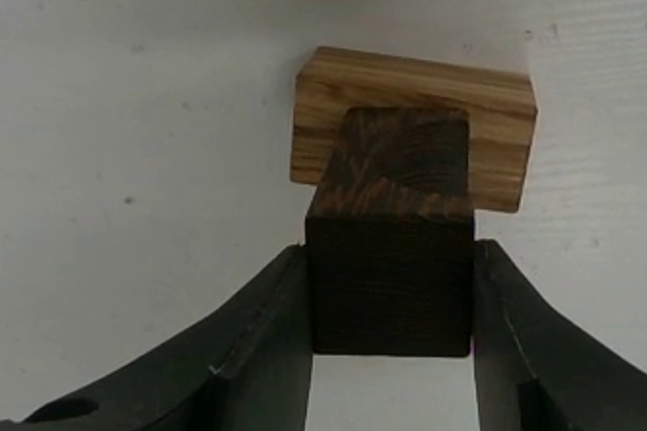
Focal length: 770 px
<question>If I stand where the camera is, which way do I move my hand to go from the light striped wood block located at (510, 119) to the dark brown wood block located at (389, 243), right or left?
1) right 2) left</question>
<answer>2</answer>
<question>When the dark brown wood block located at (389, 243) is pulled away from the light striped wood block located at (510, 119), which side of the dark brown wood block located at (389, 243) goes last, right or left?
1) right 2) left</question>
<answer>1</answer>
